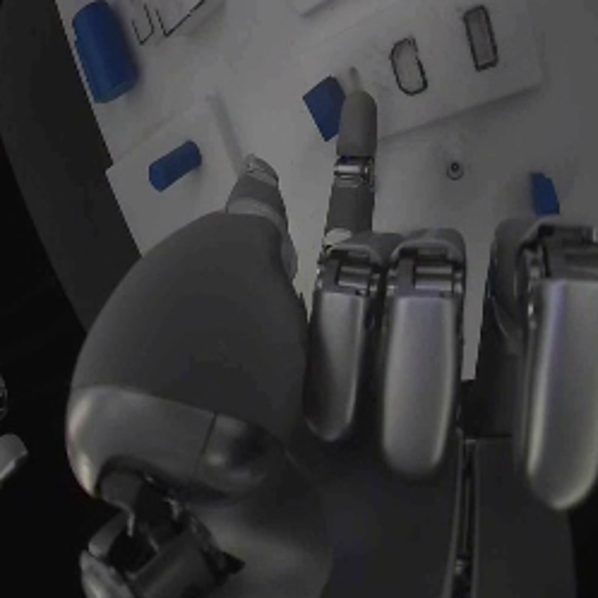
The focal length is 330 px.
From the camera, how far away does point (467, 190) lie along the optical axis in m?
0.160

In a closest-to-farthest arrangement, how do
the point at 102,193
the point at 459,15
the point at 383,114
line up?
the point at 459,15
the point at 383,114
the point at 102,193

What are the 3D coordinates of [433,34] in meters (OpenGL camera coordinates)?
(0.064, 0.093, -0.120)

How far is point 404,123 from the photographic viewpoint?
0.487ft

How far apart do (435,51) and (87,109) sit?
1.016 ft

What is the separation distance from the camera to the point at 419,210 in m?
0.178

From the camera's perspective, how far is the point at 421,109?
5.56 inches

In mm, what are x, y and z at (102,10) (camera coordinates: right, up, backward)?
(-146, 159, -168)

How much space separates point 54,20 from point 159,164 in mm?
229

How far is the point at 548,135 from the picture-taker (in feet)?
0.415

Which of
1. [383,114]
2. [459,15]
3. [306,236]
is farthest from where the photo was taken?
[306,236]

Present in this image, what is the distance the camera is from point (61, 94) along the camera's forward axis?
0.868 feet

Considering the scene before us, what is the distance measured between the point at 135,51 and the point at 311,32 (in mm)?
144

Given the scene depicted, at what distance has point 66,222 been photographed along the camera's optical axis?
14.97 inches

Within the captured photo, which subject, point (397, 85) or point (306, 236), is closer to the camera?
point (397, 85)

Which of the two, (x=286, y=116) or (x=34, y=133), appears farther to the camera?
(x=34, y=133)

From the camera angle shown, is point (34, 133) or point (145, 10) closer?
point (145, 10)

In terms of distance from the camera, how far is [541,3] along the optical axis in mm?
97

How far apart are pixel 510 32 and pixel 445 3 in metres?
0.032

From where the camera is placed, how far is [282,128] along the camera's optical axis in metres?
0.184

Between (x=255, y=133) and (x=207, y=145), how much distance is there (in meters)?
0.033

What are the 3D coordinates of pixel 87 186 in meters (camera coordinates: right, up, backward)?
(-0.242, 0.092, -0.315)

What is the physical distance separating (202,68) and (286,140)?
7.0cm
